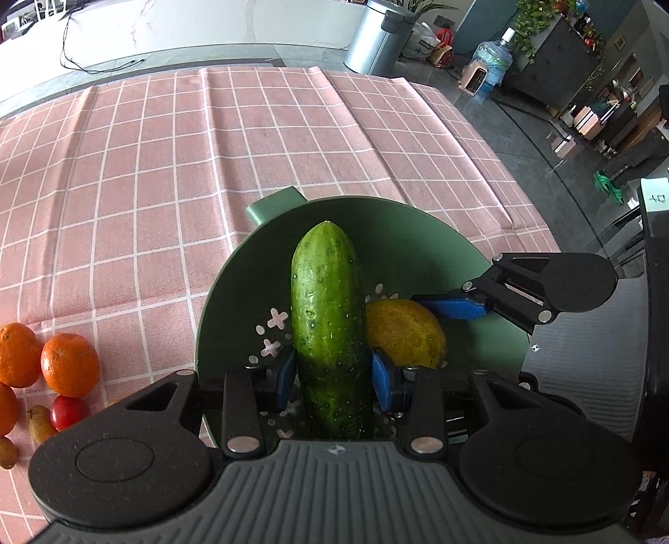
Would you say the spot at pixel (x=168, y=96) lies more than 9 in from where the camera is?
Yep

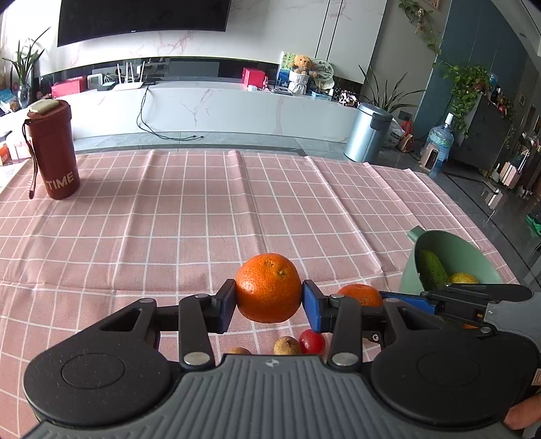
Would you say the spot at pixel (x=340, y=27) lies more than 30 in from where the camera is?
Yep

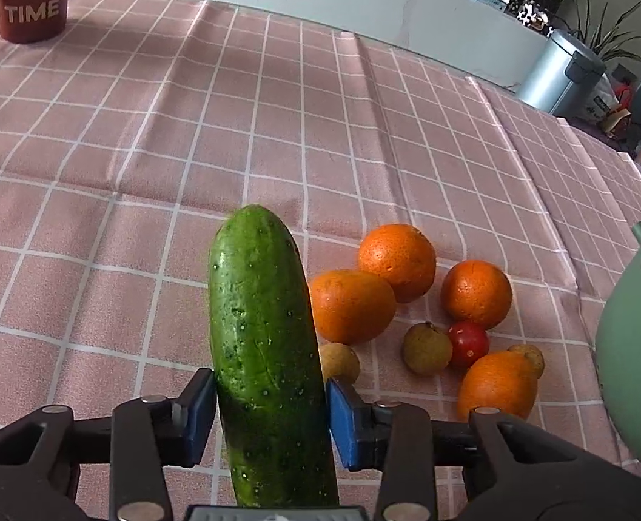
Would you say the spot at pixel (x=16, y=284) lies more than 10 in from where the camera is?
Nope

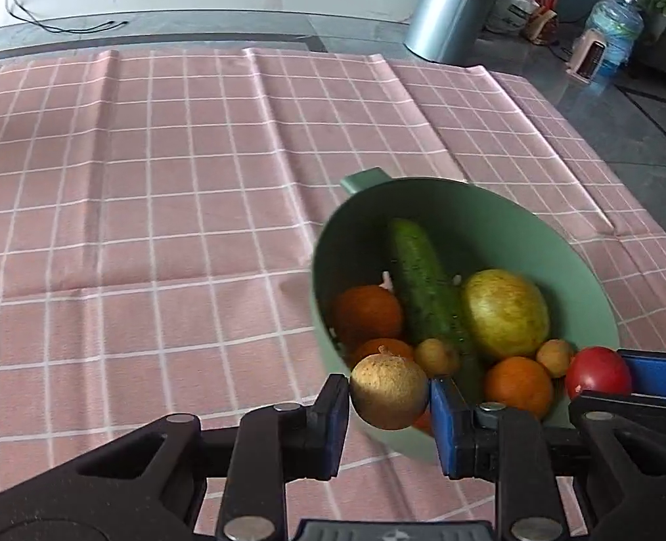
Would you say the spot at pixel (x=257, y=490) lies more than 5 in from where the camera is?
Nope

